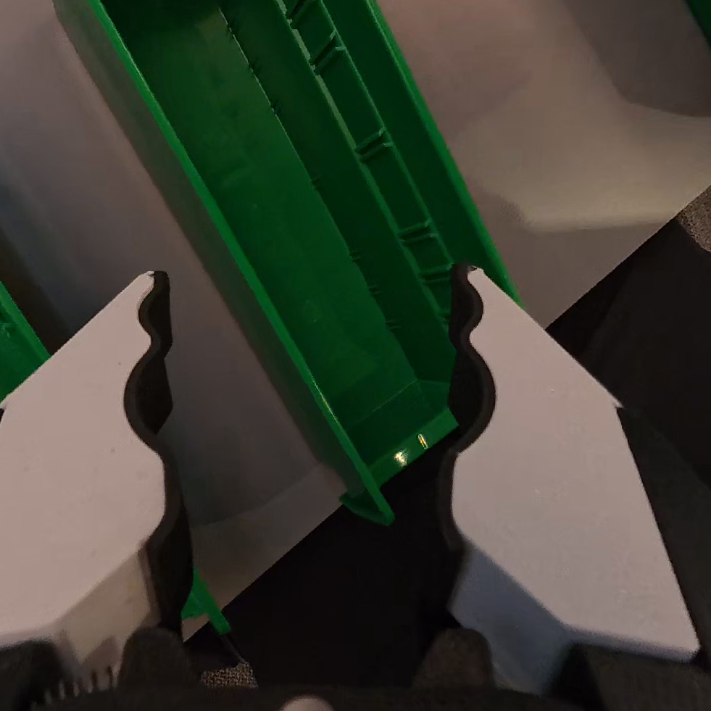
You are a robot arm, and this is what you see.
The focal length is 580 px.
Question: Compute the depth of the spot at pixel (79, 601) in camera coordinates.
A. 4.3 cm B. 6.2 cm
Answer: B

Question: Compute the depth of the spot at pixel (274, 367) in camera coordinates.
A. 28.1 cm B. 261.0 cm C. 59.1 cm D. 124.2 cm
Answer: A

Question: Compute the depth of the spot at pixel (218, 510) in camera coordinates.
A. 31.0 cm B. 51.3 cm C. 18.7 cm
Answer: A

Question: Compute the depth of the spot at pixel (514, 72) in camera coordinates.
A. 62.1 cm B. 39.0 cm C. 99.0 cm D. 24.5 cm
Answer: B

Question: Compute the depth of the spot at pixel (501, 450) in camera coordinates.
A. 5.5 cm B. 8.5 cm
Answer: B

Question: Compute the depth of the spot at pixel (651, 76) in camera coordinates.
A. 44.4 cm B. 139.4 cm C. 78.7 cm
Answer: A

